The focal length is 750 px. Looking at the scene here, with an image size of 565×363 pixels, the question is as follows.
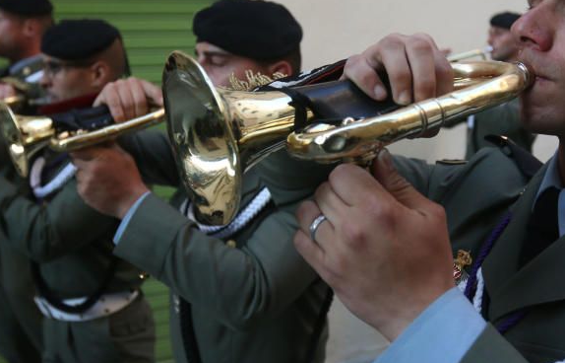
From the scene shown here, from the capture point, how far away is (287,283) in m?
2.02

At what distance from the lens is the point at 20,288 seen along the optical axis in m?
3.89

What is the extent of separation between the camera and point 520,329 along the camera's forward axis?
1161mm

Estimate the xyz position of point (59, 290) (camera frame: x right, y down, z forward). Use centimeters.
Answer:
(-90, 45, 312)

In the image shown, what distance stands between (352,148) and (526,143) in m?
3.84

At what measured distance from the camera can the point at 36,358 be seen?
4.12 metres

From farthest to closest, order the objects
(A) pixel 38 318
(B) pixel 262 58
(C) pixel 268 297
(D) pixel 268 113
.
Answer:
(A) pixel 38 318 → (B) pixel 262 58 → (C) pixel 268 297 → (D) pixel 268 113

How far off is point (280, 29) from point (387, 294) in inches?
66.8

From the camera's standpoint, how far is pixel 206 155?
1.30m

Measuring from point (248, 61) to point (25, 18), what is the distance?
2.16 meters

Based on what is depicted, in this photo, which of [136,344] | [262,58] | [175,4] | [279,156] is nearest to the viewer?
[279,156]

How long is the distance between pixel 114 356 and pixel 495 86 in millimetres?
2326

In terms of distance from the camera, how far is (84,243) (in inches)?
115

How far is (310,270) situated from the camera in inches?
82.5

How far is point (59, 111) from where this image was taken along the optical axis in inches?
110

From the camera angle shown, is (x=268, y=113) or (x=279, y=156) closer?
(x=268, y=113)

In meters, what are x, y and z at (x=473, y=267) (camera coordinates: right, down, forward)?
(0.35, 0.16, 1.34)

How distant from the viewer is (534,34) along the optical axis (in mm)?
1155

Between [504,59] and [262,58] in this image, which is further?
[262,58]

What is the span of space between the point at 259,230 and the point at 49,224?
3.63ft

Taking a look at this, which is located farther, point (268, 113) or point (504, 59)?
point (504, 59)

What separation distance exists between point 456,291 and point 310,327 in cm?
142

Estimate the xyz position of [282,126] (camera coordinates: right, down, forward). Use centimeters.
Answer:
(0, -8, 110)
